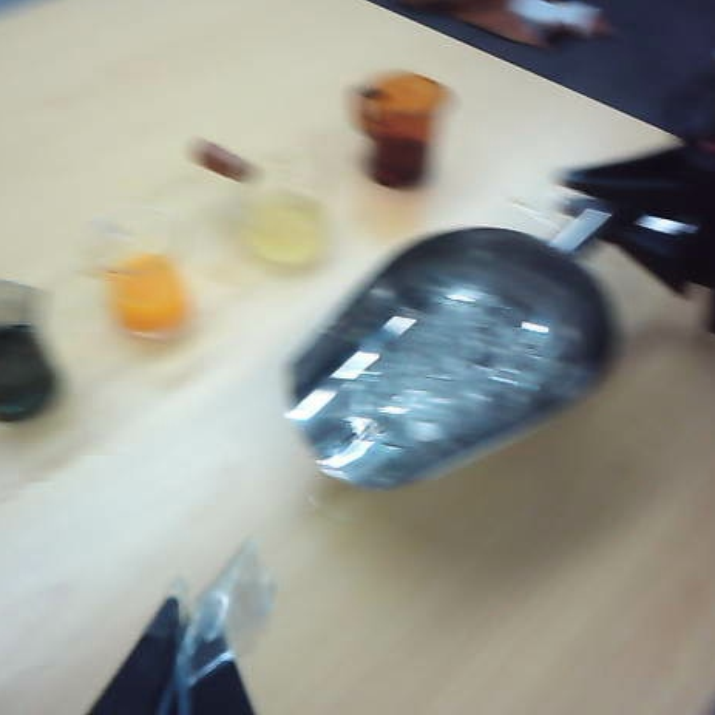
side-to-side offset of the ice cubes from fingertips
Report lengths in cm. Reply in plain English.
It comes to 9.9cm to the right.
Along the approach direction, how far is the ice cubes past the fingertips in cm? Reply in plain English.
23.2cm from the fingertips.
